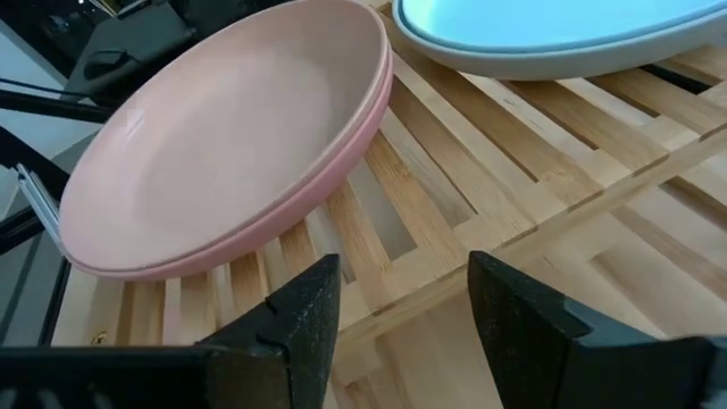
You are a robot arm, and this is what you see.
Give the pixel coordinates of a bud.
Not in the image.
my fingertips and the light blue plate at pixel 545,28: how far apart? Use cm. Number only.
15.7
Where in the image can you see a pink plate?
228,149
